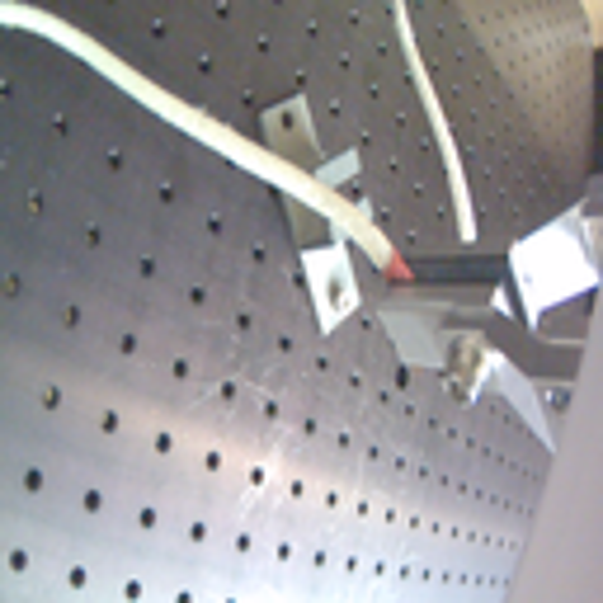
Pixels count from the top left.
Q: Tell me the distance between the camera and pixel (91,294). Use cm. No need to be exact.
A: 18 cm.
Q: Which of pixel (167,30) and pixel (487,30) is at the greater distance from the camera?
A: Pixel (487,30).
Q: Which is further into the scene, pixel (96,110) or pixel (464,492)?
A: Pixel (464,492).
Q: If I'm looking through this camera, how far away is pixel (54,388) (cm)? No need to be exact.
A: 17 cm.
Q: Estimate the distance from the camera to pixel (68,581). Use cm. No need to be exact.
A: 17 cm.
Q: Between pixel (487,30) and pixel (91,294), how far is it (cm)? No need to be exact.
A: 34 cm.
